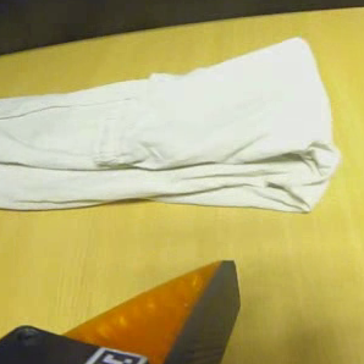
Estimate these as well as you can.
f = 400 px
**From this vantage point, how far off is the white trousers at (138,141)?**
Around 44.5 cm.

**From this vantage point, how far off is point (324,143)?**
Around 37.3 cm.

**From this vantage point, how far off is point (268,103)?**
Around 41.2 cm.

